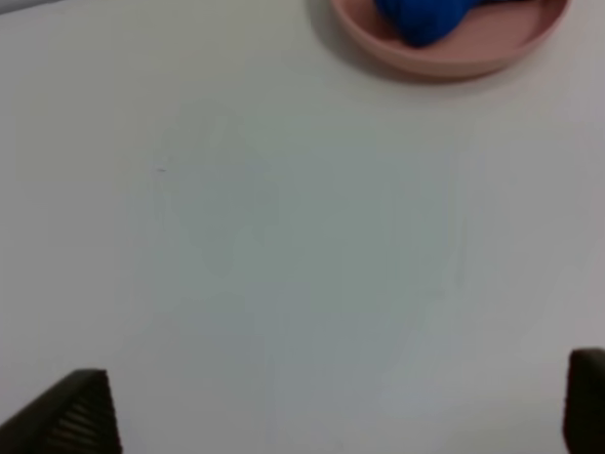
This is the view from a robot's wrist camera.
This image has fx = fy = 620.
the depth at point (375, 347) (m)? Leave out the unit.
0.358

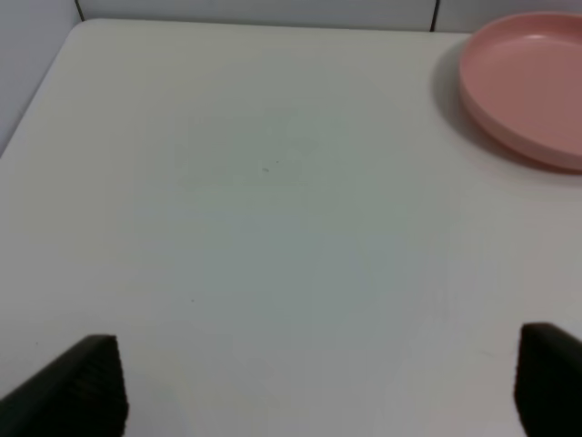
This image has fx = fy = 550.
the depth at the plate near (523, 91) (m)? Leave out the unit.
0.527

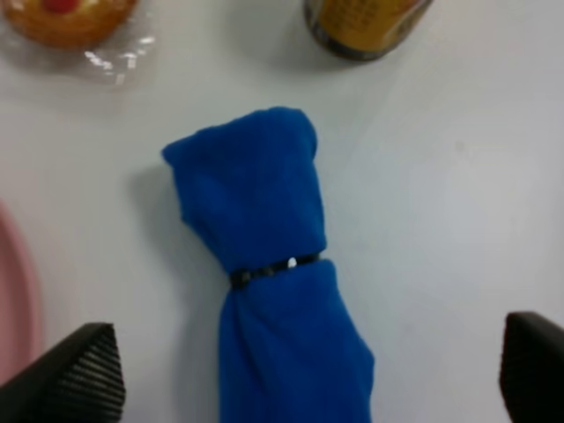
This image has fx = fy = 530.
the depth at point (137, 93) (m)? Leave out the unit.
0.253

